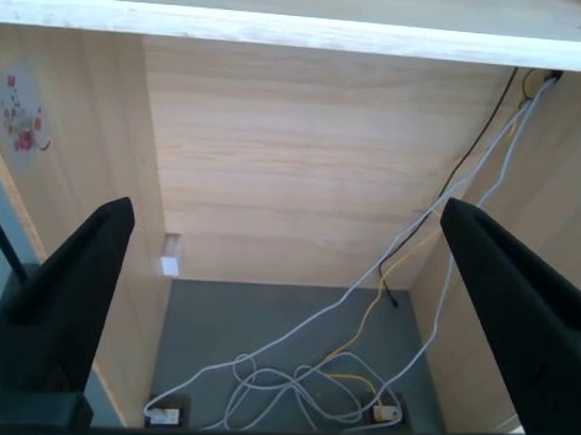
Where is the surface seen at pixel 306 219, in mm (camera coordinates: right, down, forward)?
(41, 7, 1087)

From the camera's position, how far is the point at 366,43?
0.835 ft

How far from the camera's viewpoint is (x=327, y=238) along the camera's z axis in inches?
44.87

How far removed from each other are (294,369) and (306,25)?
1.00 metres

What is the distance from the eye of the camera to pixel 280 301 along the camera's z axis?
1.23 metres

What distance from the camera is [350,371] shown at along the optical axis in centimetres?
112.2

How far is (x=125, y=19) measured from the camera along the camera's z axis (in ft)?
0.78

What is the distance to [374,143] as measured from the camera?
93.4cm

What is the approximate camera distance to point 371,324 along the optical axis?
1.22 metres

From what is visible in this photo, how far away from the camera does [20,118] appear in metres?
0.35

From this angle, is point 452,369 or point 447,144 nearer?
point 447,144

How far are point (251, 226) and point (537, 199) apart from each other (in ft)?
2.07

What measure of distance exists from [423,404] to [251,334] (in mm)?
485

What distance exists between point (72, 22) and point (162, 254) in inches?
33.56

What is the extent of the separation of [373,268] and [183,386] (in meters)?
0.62

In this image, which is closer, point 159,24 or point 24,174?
point 159,24

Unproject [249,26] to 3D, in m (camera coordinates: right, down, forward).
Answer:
(-0.024, -0.110, 0.242)

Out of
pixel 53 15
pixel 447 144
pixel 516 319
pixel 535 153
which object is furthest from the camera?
pixel 447 144

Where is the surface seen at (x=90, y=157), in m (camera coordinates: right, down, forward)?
(-0.259, -0.078, 0.525)

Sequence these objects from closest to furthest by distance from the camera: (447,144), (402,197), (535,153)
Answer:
(535,153)
(447,144)
(402,197)

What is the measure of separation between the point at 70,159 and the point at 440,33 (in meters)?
0.40

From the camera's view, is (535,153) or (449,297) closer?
(535,153)

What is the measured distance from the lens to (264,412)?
1.03 m
